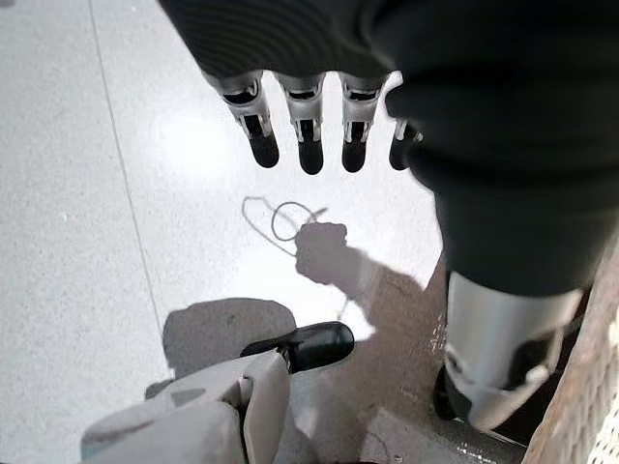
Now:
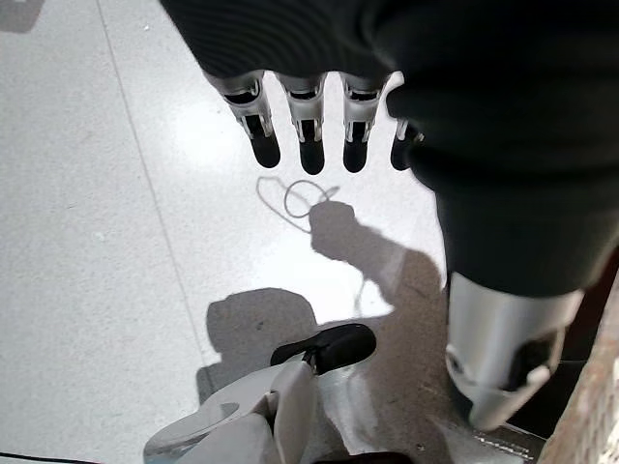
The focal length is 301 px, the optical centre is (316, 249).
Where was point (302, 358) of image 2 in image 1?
[276, 350]
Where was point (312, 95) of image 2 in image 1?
on the gripper
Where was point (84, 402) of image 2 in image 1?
[29, 397]
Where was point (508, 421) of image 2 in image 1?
[491, 430]
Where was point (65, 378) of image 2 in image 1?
[10, 369]
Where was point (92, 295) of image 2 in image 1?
[48, 279]
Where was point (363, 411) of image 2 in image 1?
[338, 417]
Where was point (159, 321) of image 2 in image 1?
[119, 310]
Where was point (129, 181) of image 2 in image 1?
[100, 160]
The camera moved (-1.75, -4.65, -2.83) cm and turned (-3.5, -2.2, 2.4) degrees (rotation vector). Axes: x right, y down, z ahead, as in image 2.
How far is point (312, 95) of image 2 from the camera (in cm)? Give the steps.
In image 1: it moves with the camera, so can't triangulate
Estimated depth: about 14.8 cm
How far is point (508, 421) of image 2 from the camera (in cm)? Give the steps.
In image 1: (491, 430)
Lens distortion: small
Without the rotation = (491, 430) rotated by (3.5, 2.2, -2.4) degrees = (508, 402)
Shift in y = 402 - 421 = -19 px
Pixels from centre = 402 - 249 = 153 px
Depth = (focal length * move down - pixels from centre * move ahead) / shift = (301 * (-4.65) - 153 * (-2.83)) / (-19) = (-1399.65 - (-432.99)) / (-19) = -966.66 / (-19) = 50.9 cm
